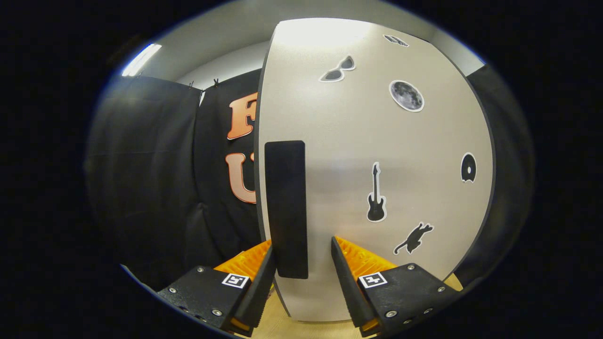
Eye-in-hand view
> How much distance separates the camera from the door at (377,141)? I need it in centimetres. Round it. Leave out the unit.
14
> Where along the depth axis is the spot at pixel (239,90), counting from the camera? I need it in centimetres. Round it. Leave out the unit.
64
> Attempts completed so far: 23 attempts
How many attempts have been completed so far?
23 attempts
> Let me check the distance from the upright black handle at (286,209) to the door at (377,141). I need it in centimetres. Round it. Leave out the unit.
11
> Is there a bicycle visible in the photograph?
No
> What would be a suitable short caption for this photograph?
Gripper facing a sticker-decorated panel
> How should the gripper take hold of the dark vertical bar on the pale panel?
Close the two fingers around its left and right sides, then pull gently.
